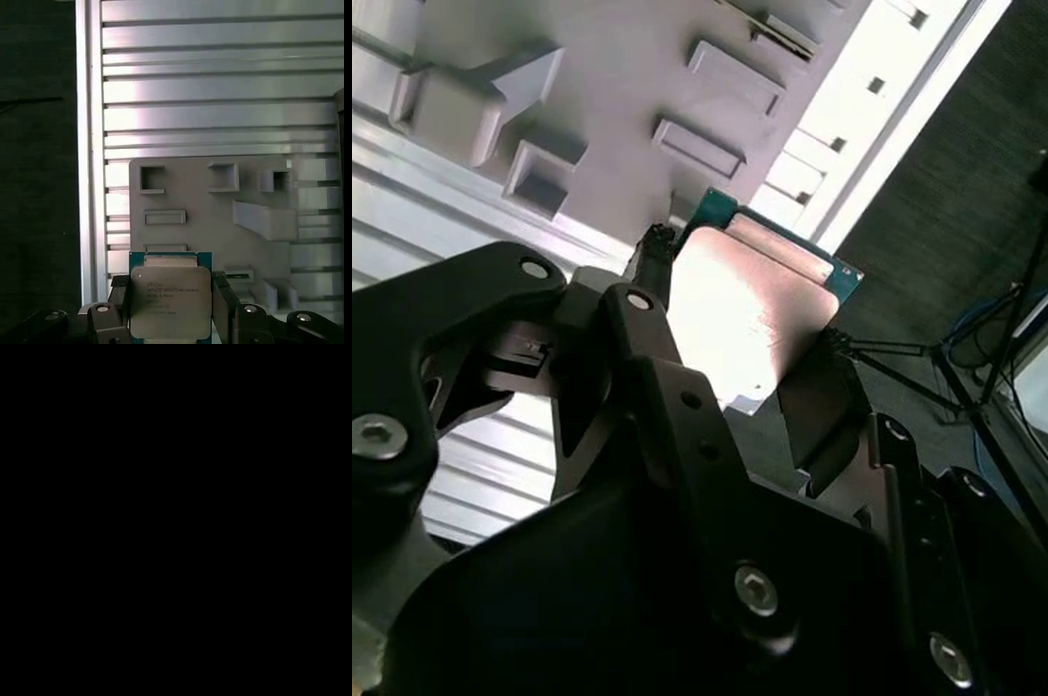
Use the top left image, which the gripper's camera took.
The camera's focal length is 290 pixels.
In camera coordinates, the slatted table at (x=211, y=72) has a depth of 41.1 cm.
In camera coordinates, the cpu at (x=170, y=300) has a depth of 14.8 cm.
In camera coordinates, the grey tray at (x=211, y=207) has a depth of 39.5 cm.
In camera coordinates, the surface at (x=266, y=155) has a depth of 41.0 cm.
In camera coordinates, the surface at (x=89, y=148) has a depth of 39.8 cm.
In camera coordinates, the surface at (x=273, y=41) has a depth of 41.7 cm.
